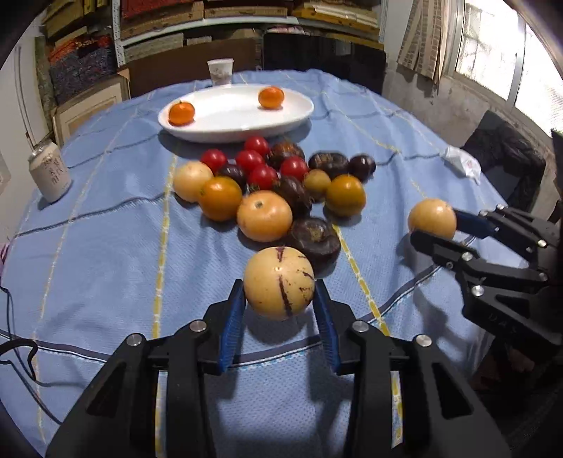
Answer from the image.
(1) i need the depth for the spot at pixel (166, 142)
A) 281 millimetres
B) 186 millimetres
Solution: A)
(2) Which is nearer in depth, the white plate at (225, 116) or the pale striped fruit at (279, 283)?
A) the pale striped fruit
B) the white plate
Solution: A)
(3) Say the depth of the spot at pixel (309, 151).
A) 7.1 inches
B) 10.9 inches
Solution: B)
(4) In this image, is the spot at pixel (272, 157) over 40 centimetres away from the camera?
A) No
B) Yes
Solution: A)
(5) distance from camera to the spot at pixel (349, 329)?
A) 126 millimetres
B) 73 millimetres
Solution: B)
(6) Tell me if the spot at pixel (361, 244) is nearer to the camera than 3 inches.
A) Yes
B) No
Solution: B)
